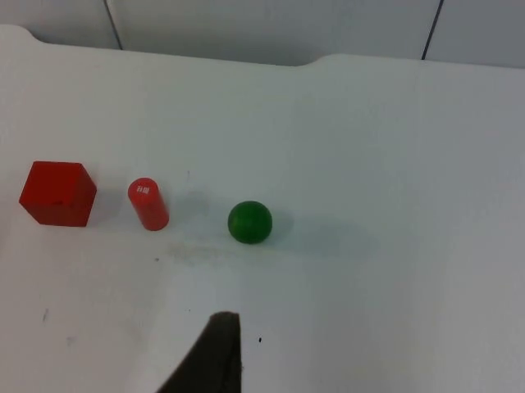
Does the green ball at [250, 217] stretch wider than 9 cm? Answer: no
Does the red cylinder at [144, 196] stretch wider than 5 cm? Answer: no
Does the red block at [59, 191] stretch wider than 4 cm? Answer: yes
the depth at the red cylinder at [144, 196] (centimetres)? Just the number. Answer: 47.2
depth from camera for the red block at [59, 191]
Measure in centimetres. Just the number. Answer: 48.7
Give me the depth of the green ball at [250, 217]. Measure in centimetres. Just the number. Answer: 48.3
